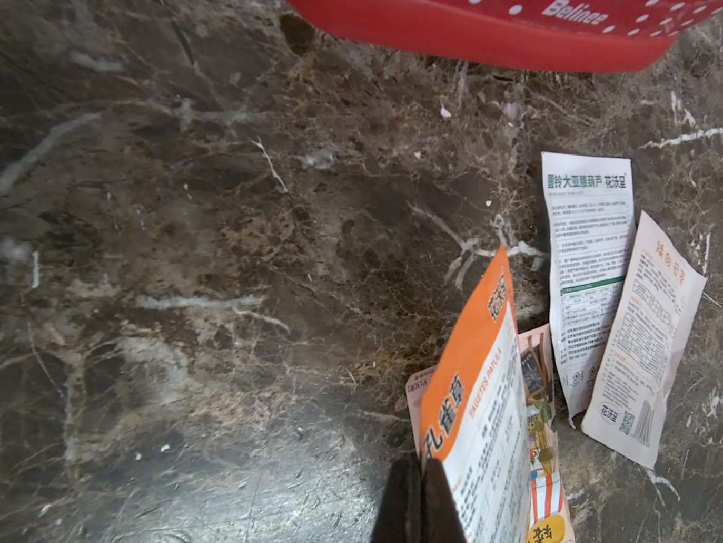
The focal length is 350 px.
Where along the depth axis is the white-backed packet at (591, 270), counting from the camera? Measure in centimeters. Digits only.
23.6
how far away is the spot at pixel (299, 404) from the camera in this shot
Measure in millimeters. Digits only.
178
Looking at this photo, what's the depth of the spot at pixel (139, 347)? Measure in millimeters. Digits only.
159
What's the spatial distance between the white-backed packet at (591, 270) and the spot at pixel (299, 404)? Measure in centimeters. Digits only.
21.5
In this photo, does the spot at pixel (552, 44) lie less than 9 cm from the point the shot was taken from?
No
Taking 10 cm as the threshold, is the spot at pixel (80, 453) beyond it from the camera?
Yes
